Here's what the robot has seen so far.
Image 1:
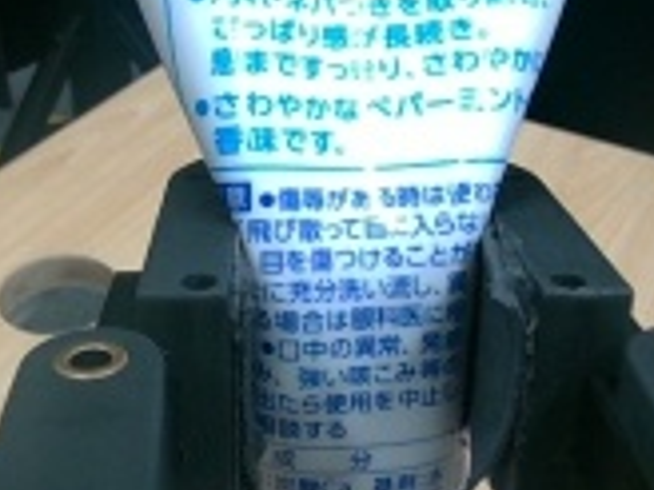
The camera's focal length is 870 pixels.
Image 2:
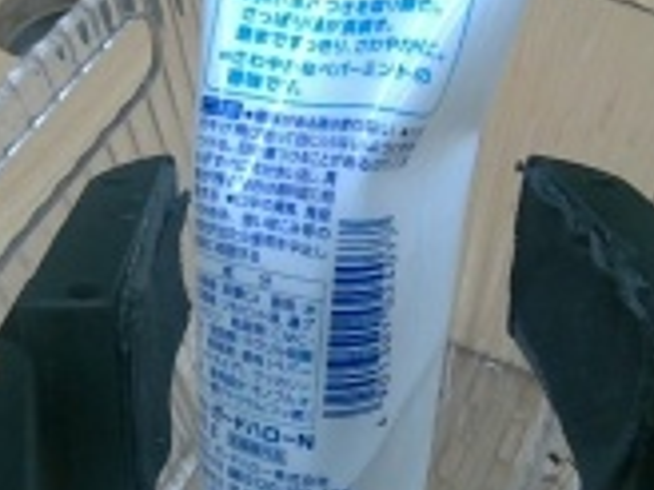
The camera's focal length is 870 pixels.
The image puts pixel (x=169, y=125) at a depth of 0.149 m.
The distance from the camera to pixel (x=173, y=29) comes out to 0.142 m.
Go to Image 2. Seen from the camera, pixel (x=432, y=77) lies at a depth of 0.089 m.
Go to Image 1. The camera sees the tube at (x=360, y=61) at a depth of 0.087 m.
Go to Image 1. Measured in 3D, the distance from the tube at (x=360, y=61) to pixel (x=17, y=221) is 0.338 m.
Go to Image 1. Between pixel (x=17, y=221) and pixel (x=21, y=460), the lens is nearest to pixel (x=21, y=460).
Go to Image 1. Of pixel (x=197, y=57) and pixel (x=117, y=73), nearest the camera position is pixel (x=197, y=57).
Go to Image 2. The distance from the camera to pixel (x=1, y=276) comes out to 0.127 m.
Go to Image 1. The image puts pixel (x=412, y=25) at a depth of 0.087 m.
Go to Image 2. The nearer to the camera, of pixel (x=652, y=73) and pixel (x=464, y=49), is pixel (x=464, y=49).
